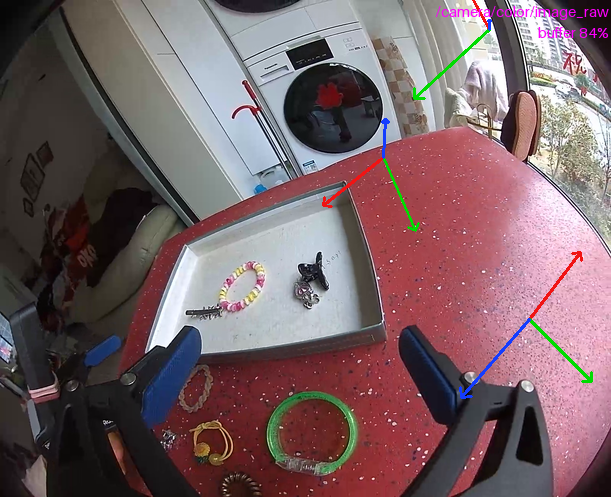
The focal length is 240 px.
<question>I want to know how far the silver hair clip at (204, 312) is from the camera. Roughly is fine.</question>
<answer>~0.29 metres</answer>
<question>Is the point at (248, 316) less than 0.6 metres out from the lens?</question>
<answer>Yep</answer>
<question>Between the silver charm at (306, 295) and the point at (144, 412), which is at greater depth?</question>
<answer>The silver charm at (306, 295)</answer>
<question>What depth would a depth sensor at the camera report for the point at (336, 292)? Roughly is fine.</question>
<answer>~0.23 metres</answer>
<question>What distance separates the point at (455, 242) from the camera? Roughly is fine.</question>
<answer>~0.21 metres</answer>
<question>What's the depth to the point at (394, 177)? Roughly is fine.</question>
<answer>~0.32 metres</answer>
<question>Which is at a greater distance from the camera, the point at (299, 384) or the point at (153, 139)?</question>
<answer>The point at (153, 139)</answer>
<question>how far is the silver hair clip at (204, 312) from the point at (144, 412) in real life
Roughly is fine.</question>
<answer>~0.25 metres</answer>
